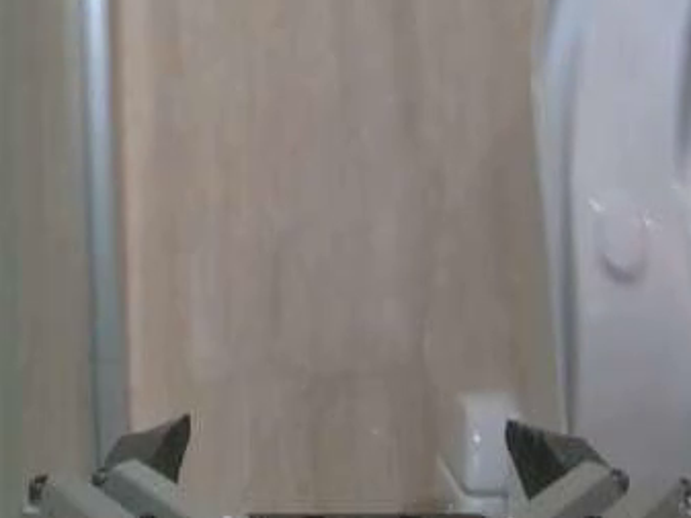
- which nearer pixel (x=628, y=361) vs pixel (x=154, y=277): pixel (x=628, y=361)
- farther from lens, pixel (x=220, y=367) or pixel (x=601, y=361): pixel (x=220, y=367)
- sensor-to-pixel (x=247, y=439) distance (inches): 33
